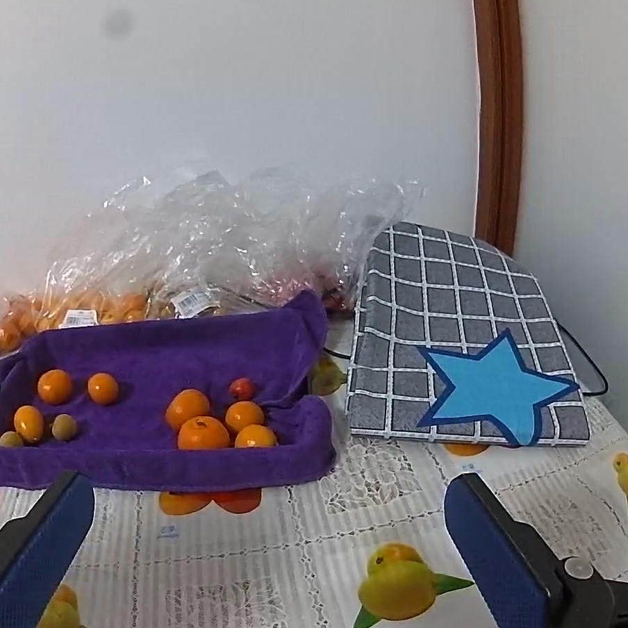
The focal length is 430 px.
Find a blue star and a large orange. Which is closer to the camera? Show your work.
Blue star: at (490, 384), depth: about 36.9 cm
Large orange: at (201, 431), depth: about 33.3 cm
Compare the depths: 33.3 < 36.9
Answer: large orange
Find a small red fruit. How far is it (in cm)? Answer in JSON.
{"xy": [244, 390], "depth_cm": 40.1}
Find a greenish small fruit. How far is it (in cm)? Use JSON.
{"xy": [66, 428], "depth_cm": 37.4}
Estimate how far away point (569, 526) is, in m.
0.252
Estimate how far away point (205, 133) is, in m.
0.534
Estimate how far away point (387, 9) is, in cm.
45.4
